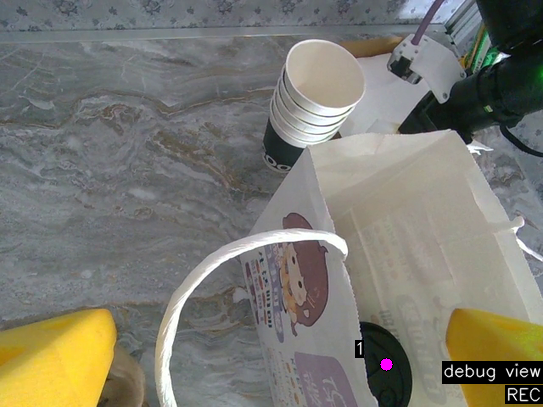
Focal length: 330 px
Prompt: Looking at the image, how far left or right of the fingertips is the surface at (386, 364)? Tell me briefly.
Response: 0.095 meters to the right, approximately.

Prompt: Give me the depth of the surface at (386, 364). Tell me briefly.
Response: Roughly 0.292 meters.

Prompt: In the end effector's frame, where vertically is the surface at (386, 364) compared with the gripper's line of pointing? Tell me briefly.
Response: Estimate: 0.182 meters down.

